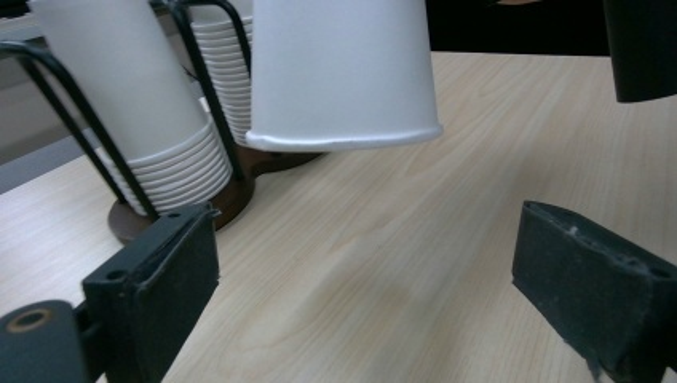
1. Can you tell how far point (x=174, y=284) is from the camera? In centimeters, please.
Around 7.0 cm
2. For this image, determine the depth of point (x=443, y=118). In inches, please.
Around 12.1 in
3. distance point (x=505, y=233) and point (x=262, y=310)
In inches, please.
Around 5.3 in
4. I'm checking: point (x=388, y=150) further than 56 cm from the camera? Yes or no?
No
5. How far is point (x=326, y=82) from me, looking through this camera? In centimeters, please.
Around 11.5 cm
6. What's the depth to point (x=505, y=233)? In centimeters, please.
Around 18.8 cm
